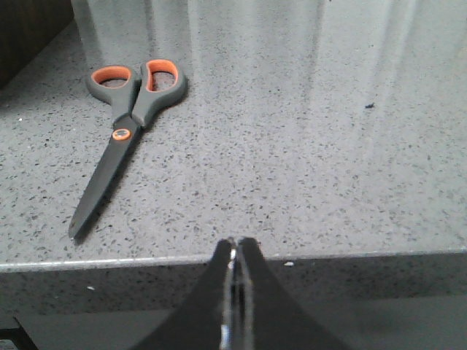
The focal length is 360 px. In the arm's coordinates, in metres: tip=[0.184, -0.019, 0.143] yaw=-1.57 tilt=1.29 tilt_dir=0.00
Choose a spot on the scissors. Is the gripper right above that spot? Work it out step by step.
Scissors: pixel (124, 127)
Going straight down, the gripper lands at: (240, 324)
Offset right in the picture ≈ -0.073 m
Offset up in the picture ≈ 0.131 m
Picture right, in the arm's axes = (cos(yaw), sin(yaw)) = (cos(-1.57), sin(-1.57)) = (0.001, -1.000)
Picture up, in the arm's axes = (-sin(yaw), cos(yaw)) = (1.000, 0.001)
Move = offset right · picture right + offset up · picture up = -0.073 · (0.001, -1.000) + 0.131 · (1.000, 0.001) = (0.131, 0.073) m
Goal = tip + move = (0.184, -0.019) + (0.131, 0.073) = (0.315, 0.054) m
Length of the move = √(0.131² + 0.073²) = 0.150 m
Lined up (within 0.02 m)? 0.150 ≥ 0.02, so no
